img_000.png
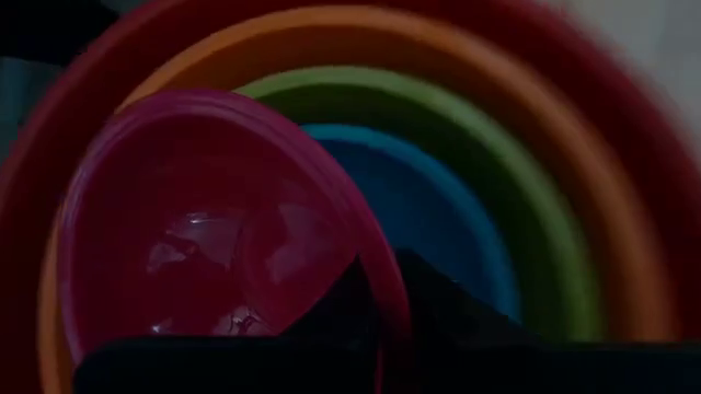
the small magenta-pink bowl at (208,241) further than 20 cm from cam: No
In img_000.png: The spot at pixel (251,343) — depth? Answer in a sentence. It's about 3.5 cm away.
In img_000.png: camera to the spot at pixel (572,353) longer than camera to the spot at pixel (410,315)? No
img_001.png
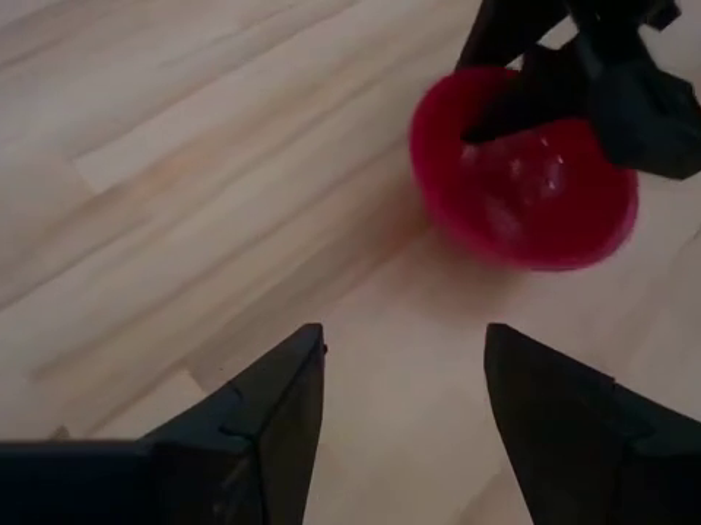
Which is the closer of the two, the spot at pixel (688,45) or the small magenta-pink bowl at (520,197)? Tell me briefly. The small magenta-pink bowl at (520,197), it seems.
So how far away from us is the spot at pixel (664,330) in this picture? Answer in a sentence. I'd say 26.6 cm.
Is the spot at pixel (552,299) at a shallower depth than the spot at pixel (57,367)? No
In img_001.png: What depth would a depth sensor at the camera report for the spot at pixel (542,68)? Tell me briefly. Somewhere near 20.0 cm.
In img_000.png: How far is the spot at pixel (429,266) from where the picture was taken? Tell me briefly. About 8.8 cm from the camera.
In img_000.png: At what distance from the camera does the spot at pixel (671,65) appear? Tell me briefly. Somewhere near 19.8 cm.
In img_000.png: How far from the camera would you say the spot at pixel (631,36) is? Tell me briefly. Maybe 20.3 cm.
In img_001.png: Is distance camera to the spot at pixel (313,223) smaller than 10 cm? No
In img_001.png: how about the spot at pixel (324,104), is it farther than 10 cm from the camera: Yes
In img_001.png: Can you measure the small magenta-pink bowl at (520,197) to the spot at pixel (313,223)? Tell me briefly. Roughly 11.7 cm in a straight line.
